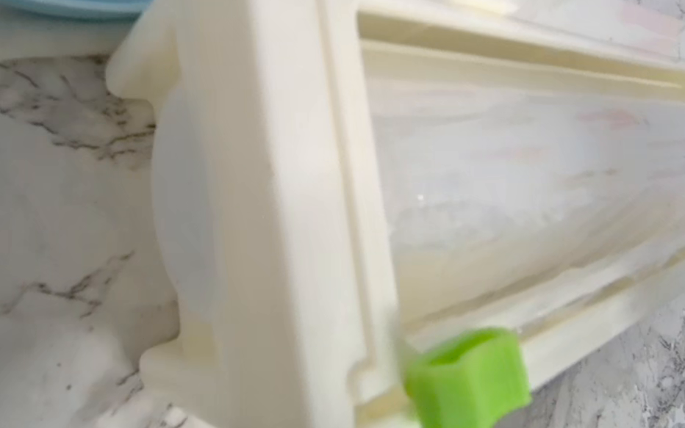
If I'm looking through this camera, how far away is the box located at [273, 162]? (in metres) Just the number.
0.069

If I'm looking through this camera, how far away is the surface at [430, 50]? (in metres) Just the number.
0.109

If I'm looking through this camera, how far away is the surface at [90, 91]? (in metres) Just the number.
0.121

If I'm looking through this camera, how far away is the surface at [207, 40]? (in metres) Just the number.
0.074

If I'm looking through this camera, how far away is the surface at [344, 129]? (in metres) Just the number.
0.077

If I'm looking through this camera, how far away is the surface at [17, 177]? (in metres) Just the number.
0.107

